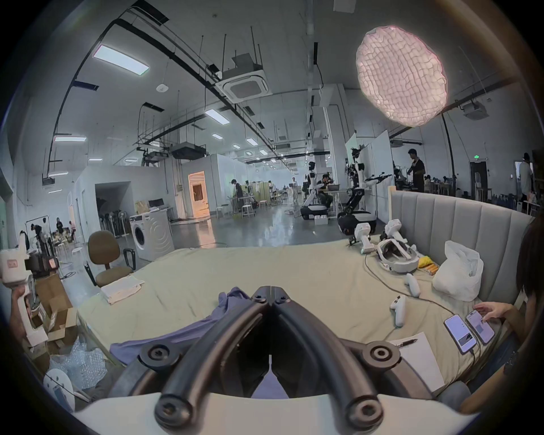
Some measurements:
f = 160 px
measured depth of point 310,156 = 280.5 in
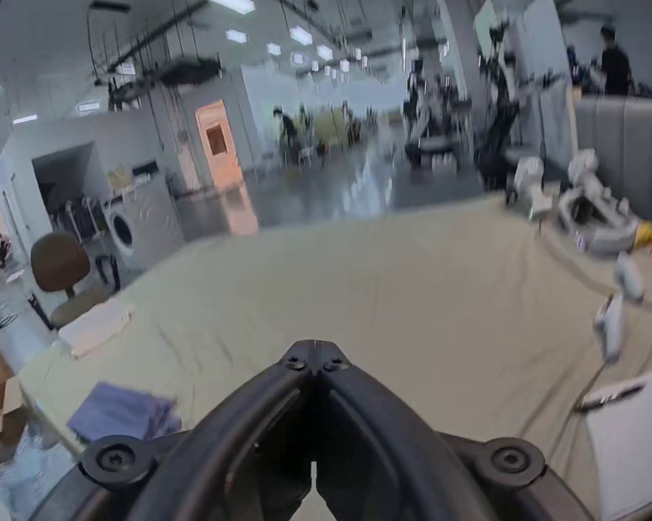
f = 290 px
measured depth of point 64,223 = 193.0 in
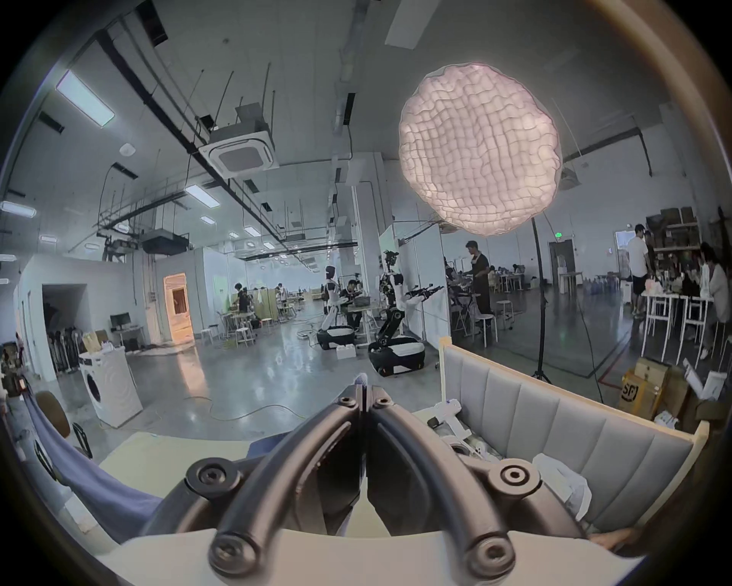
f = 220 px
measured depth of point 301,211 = 298.8 in
